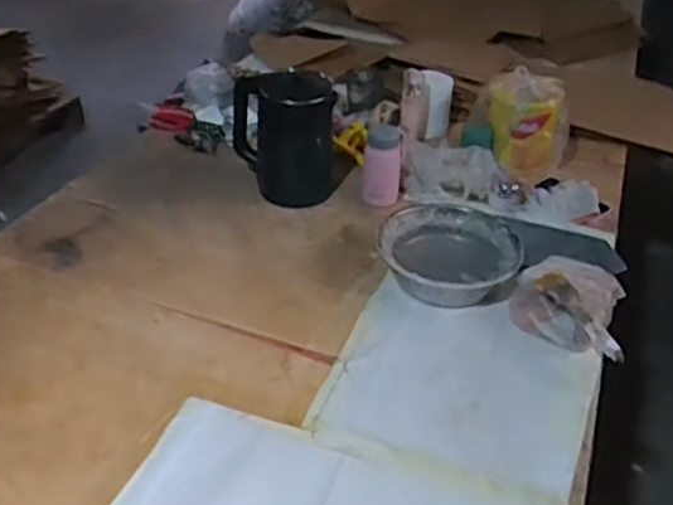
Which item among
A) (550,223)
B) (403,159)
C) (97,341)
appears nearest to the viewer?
(97,341)

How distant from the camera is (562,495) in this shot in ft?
2.782

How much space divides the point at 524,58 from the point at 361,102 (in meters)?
0.671

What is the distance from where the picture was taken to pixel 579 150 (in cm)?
159.9

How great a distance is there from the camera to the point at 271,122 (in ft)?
4.327

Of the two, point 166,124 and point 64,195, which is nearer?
point 64,195

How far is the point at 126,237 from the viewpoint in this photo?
4.148ft

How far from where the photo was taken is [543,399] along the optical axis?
985 millimetres

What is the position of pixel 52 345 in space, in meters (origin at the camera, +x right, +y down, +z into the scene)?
(-0.404, 0.133, 1.031)

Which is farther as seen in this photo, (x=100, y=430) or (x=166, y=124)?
(x=166, y=124)

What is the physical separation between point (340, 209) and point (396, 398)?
510 millimetres

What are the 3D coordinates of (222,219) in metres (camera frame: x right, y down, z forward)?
(-0.207, -0.060, 1.311)

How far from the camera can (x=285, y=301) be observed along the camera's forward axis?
1.144 m

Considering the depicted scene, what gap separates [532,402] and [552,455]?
0.093 m

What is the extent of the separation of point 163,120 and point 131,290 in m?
0.625

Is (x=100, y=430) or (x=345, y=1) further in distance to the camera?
(x=345, y=1)

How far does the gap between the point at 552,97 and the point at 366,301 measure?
2.051 feet

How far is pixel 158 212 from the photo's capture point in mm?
1318

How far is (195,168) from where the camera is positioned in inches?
57.37

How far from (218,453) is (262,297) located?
0.326m

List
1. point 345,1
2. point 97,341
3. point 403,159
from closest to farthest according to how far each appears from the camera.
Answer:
point 97,341
point 403,159
point 345,1

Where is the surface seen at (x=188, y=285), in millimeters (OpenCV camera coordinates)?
(-239, 53, 1169)

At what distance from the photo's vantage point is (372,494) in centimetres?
84.0
